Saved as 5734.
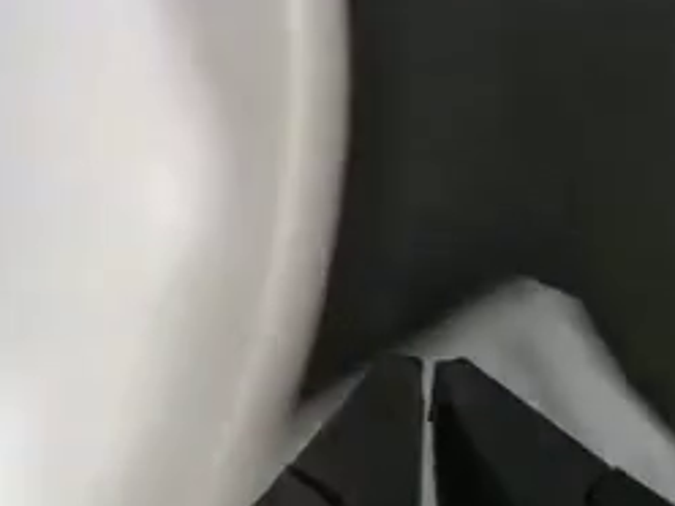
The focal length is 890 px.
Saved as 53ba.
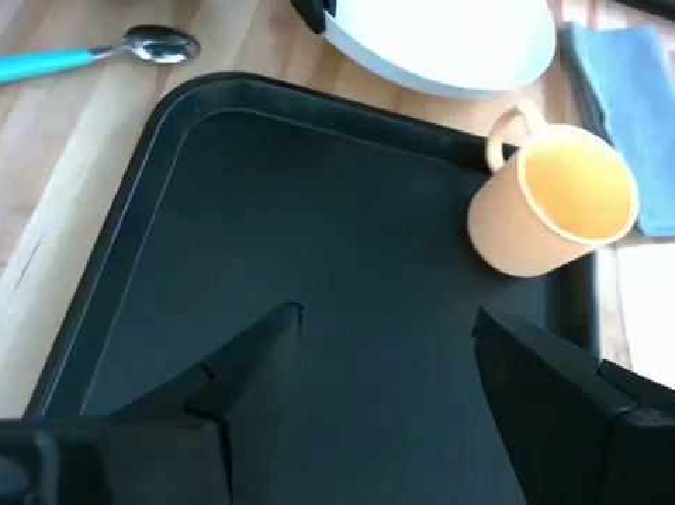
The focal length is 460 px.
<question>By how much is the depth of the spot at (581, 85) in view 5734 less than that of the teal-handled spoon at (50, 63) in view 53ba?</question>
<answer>21.5 centimeters.</answer>
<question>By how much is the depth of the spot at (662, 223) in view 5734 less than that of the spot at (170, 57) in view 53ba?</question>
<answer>24.6 centimeters.</answer>
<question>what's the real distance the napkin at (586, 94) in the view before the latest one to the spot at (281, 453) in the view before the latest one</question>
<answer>Around 6.8 centimeters.</answer>
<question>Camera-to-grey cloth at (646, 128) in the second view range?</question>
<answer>Around 43.1 centimeters.</answer>
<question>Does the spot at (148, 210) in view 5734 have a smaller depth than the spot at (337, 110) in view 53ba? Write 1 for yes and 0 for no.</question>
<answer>1</answer>
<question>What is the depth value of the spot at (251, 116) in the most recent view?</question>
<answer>Around 36.9 centimeters.</answer>
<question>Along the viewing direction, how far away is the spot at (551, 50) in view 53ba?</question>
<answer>Around 38.0 centimeters.</answer>
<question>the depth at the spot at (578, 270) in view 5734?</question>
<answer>Around 12.6 centimeters.</answer>
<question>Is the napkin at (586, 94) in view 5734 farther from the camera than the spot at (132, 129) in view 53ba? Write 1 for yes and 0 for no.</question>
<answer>0</answer>
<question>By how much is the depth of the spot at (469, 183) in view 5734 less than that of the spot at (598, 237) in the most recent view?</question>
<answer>16.6 centimeters.</answer>
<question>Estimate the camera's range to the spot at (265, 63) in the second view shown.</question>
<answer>Around 39.1 centimeters.</answer>
